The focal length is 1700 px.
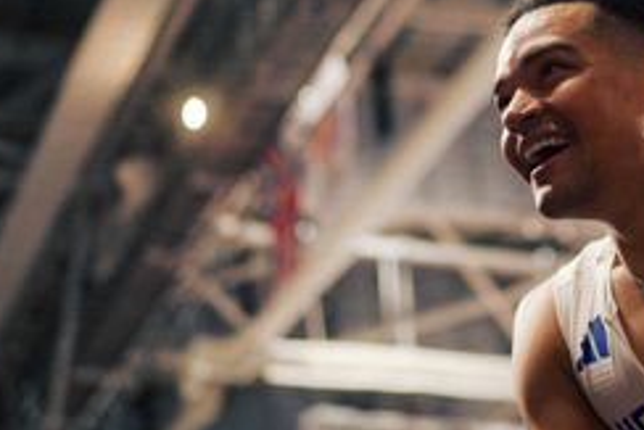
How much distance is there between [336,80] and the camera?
8.37m

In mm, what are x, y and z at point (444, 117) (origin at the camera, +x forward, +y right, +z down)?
(8608, 624, -497)

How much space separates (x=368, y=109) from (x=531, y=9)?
8.11 metres

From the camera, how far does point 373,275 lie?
1300 cm

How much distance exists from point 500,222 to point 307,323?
1791 millimetres

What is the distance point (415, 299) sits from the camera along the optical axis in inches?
525

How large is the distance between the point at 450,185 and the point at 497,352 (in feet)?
8.44

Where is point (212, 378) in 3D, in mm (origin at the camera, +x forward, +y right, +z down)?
(10604, -675, 1012)

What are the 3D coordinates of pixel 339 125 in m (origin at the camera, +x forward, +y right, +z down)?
(10.18, 0.10, -0.54)

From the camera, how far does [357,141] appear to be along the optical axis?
10.4 meters

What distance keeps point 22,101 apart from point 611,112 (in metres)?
7.66

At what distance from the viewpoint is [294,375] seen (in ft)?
35.8

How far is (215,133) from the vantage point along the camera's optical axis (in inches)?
315

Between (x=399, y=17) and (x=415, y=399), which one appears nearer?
(x=399, y=17)

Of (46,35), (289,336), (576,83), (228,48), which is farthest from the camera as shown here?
(289,336)

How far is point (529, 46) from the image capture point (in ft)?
8.10

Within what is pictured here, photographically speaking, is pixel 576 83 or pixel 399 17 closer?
pixel 576 83

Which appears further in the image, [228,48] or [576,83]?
[228,48]

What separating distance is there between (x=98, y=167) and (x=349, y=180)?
1.77m

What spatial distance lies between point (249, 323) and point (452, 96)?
268cm

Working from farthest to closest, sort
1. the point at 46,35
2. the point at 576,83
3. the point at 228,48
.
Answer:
1. the point at 46,35
2. the point at 228,48
3. the point at 576,83

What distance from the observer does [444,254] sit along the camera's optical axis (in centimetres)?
1152

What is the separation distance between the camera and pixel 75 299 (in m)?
9.68
